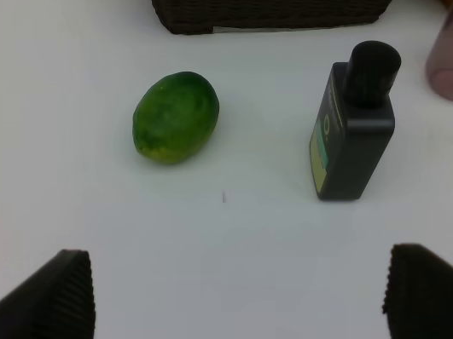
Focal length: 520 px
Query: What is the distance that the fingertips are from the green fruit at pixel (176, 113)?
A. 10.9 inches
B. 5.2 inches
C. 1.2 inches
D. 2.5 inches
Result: A
